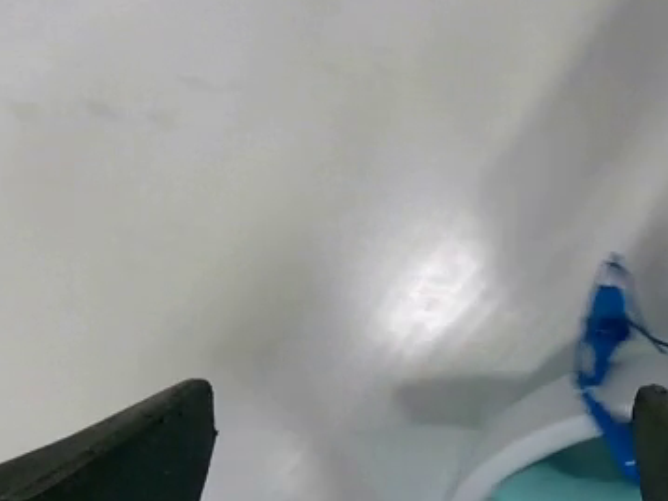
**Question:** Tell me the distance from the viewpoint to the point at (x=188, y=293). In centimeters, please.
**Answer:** roughly 30.6 cm

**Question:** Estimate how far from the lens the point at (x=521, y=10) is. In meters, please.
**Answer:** roughly 0.240 m

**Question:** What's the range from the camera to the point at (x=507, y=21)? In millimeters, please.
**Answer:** roughly 242 mm

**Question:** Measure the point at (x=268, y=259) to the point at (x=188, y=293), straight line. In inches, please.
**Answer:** roughly 1.5 in

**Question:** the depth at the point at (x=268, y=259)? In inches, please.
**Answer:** roughly 11.4 in

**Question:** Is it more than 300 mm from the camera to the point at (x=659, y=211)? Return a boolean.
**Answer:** false

